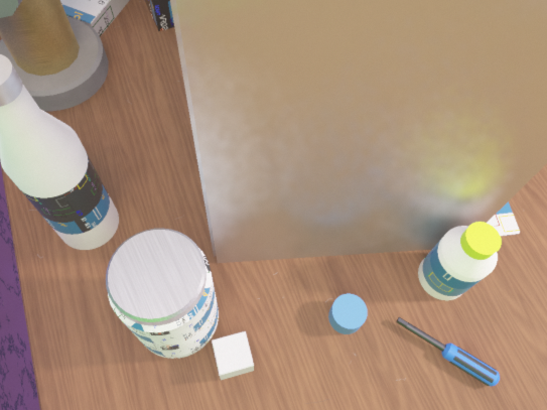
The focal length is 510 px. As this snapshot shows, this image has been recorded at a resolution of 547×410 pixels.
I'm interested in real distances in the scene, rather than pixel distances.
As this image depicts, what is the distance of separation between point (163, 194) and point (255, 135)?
0.840ft

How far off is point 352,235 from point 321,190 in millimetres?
102

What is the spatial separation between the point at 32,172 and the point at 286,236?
0.706 feet

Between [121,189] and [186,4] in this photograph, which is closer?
[186,4]

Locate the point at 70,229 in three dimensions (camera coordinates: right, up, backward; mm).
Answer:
(-185, -22, -467)

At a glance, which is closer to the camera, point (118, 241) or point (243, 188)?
point (243, 188)

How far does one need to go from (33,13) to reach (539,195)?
56.3 centimetres

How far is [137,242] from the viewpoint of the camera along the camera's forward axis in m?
0.378

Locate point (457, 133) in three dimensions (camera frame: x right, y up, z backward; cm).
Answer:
(12.1, 4.7, -33.0)

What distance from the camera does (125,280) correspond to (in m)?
0.365

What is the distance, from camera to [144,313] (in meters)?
0.355

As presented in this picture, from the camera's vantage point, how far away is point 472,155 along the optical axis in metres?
0.359

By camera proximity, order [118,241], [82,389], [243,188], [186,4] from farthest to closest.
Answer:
[118,241] → [82,389] → [243,188] → [186,4]

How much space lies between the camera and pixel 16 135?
0.357 metres

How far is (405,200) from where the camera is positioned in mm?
418

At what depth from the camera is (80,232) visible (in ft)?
1.562

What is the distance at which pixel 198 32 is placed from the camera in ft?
0.769
